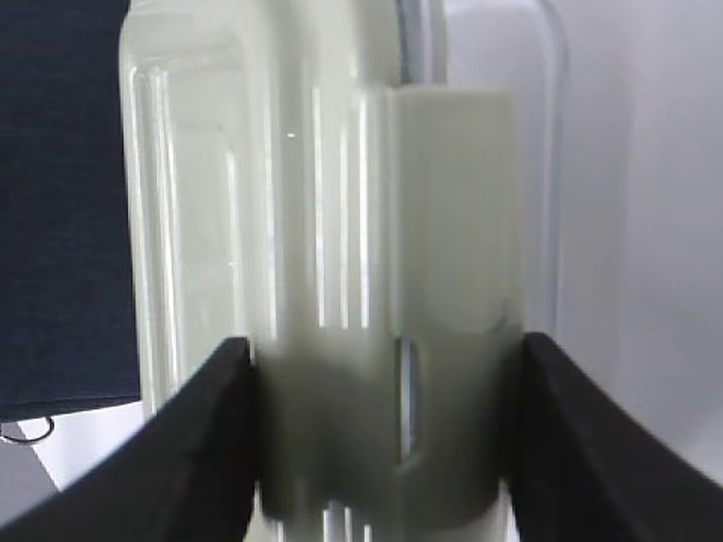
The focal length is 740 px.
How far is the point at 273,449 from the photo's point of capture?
10.4cm

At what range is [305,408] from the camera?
9.7 centimetres

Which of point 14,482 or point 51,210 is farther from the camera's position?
point 14,482

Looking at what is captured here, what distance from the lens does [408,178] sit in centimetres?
8.2

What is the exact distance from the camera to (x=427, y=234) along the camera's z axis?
0.08 metres

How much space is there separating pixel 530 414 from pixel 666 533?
34 mm

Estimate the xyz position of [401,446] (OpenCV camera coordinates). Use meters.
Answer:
(0.005, 0.021, 0.091)

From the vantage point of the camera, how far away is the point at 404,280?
0.09 meters

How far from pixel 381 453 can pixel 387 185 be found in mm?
34

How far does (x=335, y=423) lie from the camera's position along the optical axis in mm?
95

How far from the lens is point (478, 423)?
95 millimetres

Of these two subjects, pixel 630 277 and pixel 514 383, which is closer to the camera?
pixel 514 383

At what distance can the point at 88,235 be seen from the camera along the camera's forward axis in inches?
14.19

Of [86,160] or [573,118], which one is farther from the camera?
[86,160]

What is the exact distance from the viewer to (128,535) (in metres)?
0.07

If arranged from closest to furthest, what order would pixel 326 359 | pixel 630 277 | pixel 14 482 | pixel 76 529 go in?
pixel 76 529 → pixel 326 359 → pixel 630 277 → pixel 14 482

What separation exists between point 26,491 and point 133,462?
1065mm

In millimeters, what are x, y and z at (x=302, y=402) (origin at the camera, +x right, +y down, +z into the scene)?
(-8, 17, 97)

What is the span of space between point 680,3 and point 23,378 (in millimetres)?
330

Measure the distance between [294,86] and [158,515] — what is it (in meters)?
0.05

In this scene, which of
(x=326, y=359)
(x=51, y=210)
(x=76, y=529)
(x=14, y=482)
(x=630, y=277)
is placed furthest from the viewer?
(x=14, y=482)

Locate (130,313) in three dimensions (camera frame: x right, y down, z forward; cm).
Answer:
(-11.6, 2.1, 38.0)

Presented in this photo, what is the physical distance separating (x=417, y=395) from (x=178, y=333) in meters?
0.07
